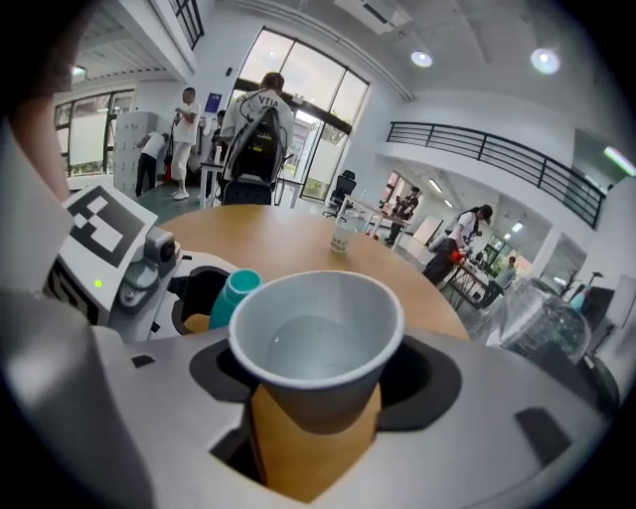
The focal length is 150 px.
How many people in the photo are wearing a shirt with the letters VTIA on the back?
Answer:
One person is wearing a shirt with those letters.
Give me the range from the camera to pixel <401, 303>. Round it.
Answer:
0.4 metres
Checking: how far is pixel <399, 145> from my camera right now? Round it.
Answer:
3.8 metres
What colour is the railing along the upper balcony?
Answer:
Black
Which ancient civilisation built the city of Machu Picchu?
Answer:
The Inca civilisation built Machu Picchu.
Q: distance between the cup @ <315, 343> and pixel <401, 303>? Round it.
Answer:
0.4 metres
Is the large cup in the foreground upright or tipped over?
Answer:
The large cup in the foreground is upright.
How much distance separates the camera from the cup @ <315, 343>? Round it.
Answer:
0.1 metres
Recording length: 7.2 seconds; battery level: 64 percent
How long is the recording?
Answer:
The recording is 7.2 seconds long.
